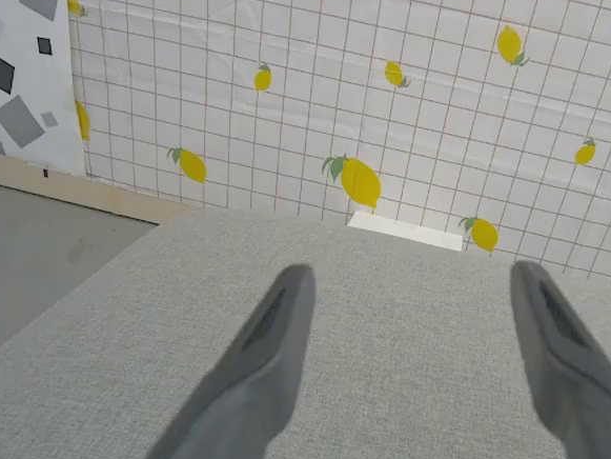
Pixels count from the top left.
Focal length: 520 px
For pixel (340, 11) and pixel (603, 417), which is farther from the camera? Out of pixel (340, 11) and pixel (603, 417), the one further from the camera is pixel (340, 11).
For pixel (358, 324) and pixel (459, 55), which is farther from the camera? Out of pixel (358, 324) and pixel (459, 55), the one further from the camera is pixel (459, 55).
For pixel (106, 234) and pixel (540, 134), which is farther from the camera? Out of pixel (106, 234) and pixel (540, 134), the one further from the camera is pixel (106, 234).
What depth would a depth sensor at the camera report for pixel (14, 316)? The distance from the camera to pixel (14, 316) comes out to 90.2 centimetres.
